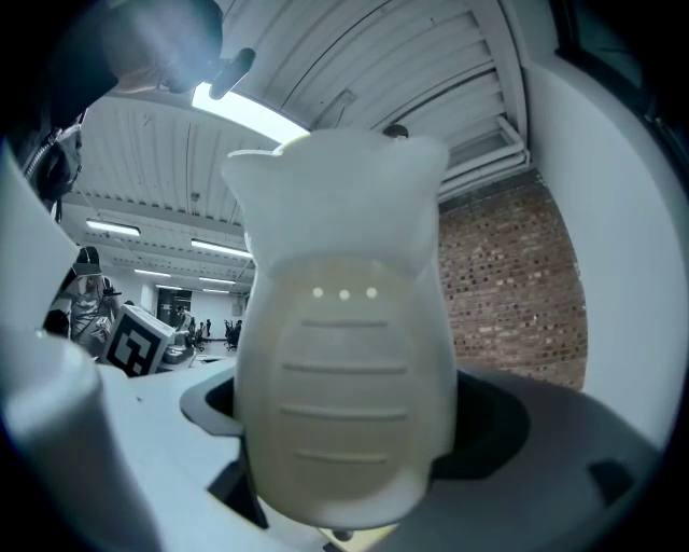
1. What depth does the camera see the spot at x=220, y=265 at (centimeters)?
About 373.5 centimeters.
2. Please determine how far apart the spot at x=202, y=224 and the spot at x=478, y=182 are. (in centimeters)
About 361.9 centimeters.
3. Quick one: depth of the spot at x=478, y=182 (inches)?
About 47.6 inches.
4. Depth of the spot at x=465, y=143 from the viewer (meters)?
About 1.146 meters.
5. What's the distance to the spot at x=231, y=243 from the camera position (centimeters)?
About 286.7 centimeters.
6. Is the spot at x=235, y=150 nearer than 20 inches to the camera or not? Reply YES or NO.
NO.
